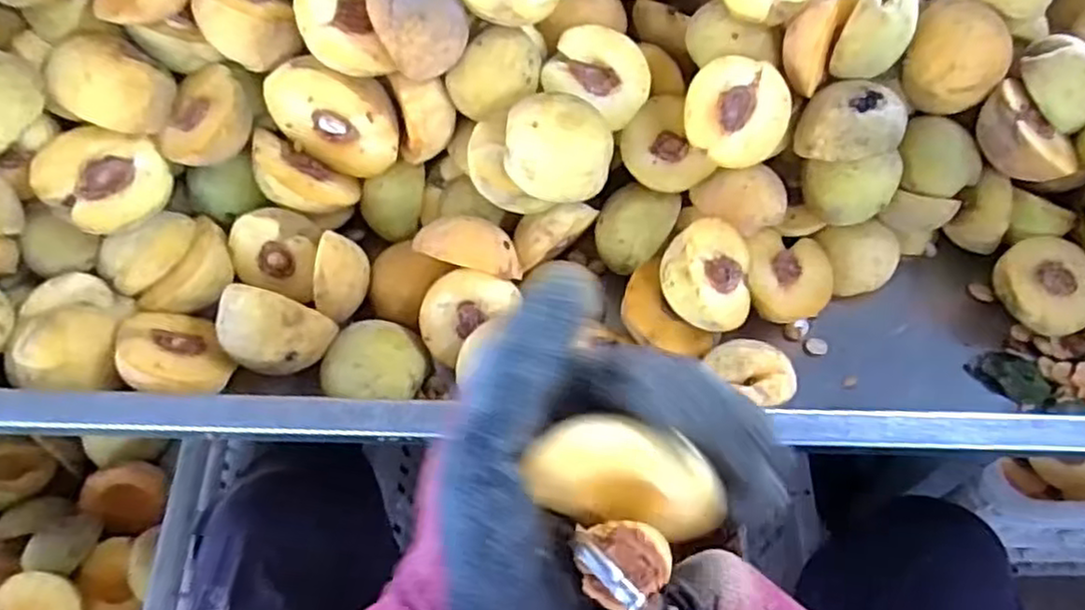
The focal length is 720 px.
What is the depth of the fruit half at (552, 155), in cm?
42.3
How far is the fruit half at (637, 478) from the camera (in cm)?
23.8
